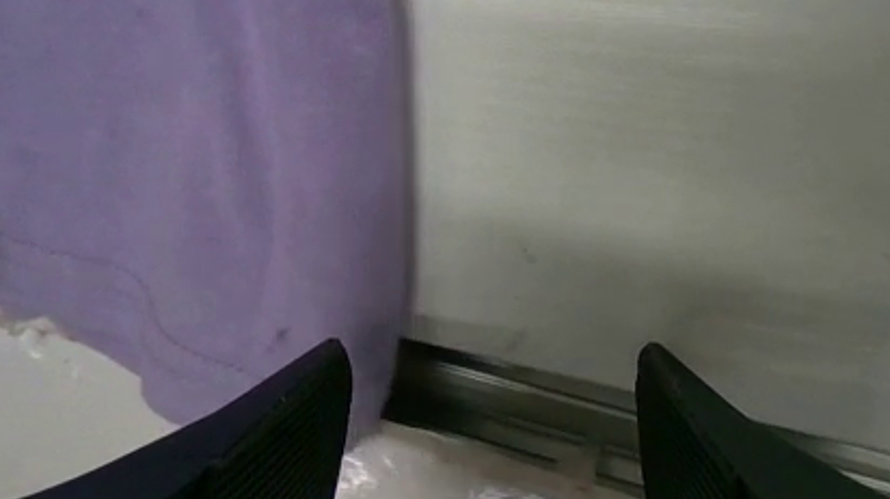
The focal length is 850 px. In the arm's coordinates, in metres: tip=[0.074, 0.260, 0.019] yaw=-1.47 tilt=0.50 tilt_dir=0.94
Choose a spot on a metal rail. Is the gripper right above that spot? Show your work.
Metal rail: pixel (549, 409)
Going straight down, the gripper lands at: (512, 333)
Error right in the image ≈ 0.007 m
Error up in the image ≈ -0.016 m
Image right, in the arm's axes = (cos(yaw), sin(yaw)) = (cos(-1.47), sin(-1.47)) = (0.101, -0.995)
Image up, in the arm's axes = (-sin(yaw), cos(yaw)) = (0.995, 0.101)
Move = error right × image right + error up × image up = 0.007 × (0.101, -0.995) + (-0.016) × (0.995, 0.101) = (-0.015, -0.009) m
Target = tip + move = (0.074, 0.260) + (-0.015, -0.009) = (0.059, 0.251) m
Distance to move = √((-0.015)² + (-0.009)²) = 0.017 m
Lined up (within 0.02 m)? 0.017 < 0.02, so yes
